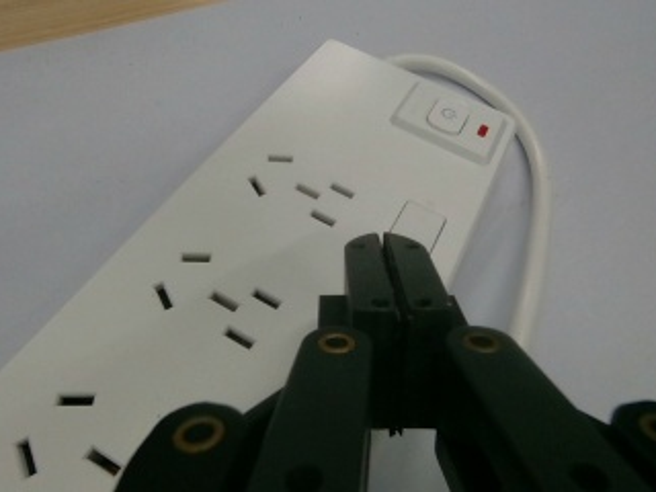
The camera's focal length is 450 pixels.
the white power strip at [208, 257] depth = 126 mm
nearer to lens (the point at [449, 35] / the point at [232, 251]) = the point at [232, 251]
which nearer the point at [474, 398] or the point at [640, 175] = the point at [474, 398]
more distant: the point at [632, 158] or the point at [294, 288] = the point at [632, 158]
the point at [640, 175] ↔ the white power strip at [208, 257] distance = 192 mm
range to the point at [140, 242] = 126 mm
